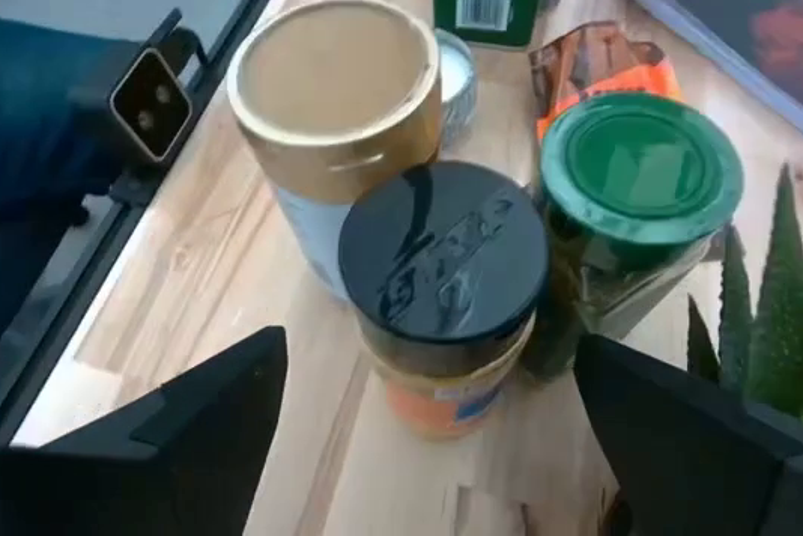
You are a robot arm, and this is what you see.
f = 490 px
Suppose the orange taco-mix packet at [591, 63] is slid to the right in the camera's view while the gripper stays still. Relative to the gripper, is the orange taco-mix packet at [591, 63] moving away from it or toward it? away from it
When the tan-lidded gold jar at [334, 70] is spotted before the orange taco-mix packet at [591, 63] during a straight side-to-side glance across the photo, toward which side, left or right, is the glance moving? right
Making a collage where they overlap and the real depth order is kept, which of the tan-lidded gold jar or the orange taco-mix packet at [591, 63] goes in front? the tan-lidded gold jar
